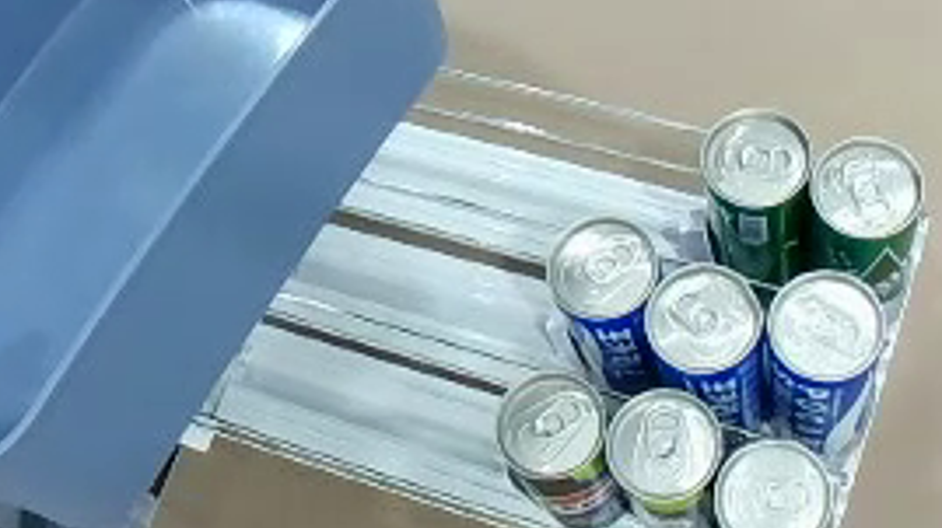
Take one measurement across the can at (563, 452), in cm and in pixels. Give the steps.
Real size: about 4.4 cm
Edge pixels: (506, 464), (603, 445)
Apparent size = sqrt((603 - 506)^2 + (464 - 445)^2) = 99 px
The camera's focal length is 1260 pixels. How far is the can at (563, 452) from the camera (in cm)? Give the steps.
Depth = focal length * real size / apparent size = 1260 * 4.4 / 99 = 56.0 cm
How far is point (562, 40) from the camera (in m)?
0.76
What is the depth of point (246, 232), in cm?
45.9
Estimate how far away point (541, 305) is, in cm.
71.0
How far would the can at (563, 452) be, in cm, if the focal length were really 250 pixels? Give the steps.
Depth = focal length * real size / apparent size = 250 * 4.4 / 99 = 11.1 cm
